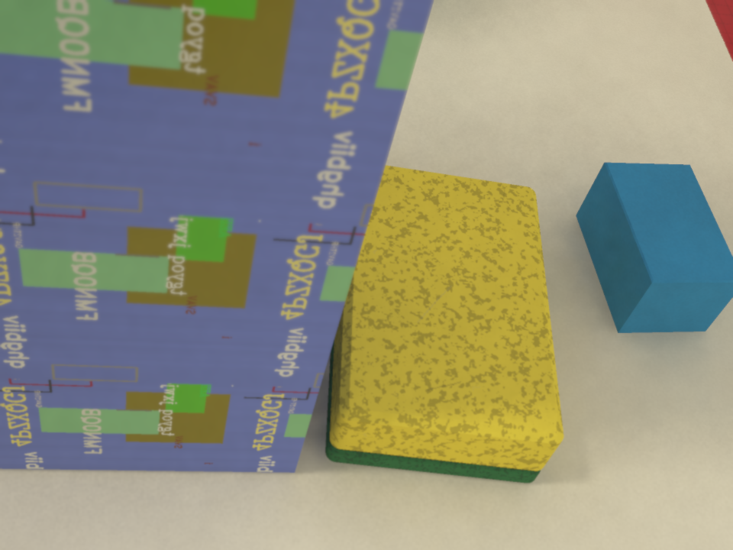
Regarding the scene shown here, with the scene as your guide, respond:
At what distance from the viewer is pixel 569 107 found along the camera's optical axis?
0.355 meters

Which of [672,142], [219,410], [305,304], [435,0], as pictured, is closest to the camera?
[305,304]

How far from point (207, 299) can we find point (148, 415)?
0.148 feet

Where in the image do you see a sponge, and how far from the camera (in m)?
(447, 334), 0.252 m

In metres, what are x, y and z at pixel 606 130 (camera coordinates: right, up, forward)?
(0.084, 0.051, 0.351)

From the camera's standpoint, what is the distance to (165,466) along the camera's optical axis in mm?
239

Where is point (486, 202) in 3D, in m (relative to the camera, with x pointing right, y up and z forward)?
(0.034, 0.021, 0.284)

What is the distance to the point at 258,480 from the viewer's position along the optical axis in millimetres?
245

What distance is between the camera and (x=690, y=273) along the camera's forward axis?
0.280 meters

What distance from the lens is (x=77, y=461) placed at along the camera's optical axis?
0.233 meters

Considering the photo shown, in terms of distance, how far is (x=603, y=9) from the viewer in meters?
0.397

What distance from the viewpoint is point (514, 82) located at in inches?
14.10

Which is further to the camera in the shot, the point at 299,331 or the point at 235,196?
the point at 299,331

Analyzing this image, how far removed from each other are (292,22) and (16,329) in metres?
0.089

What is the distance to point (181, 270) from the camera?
0.180m

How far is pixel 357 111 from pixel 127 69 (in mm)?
34

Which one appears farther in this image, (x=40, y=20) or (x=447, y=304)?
(x=447, y=304)

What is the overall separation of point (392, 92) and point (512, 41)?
0.774 ft
